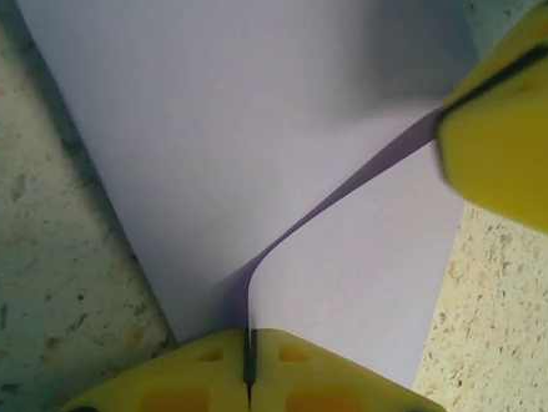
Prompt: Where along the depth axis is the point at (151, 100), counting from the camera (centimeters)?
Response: 7.6

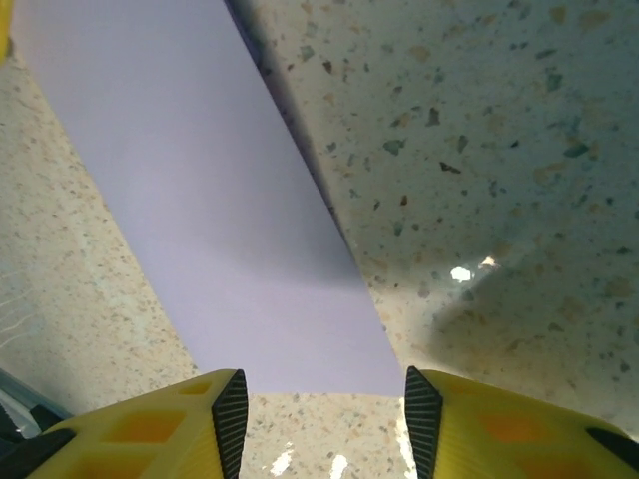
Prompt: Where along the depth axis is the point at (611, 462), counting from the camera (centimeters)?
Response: 5.4

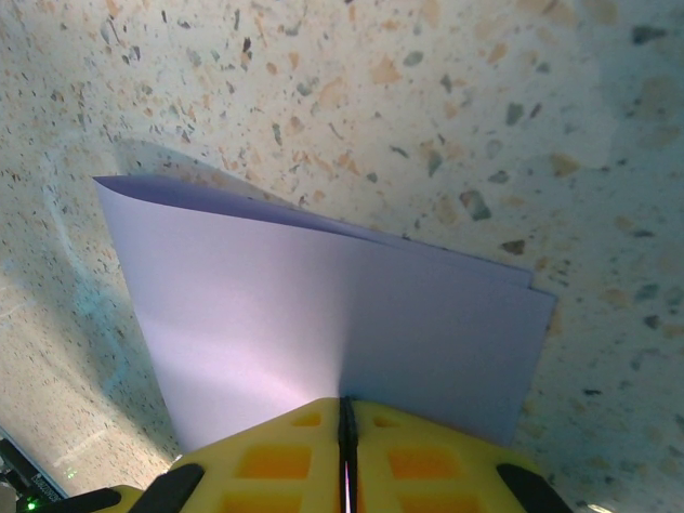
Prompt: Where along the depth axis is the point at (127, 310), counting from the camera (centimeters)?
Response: 13.8

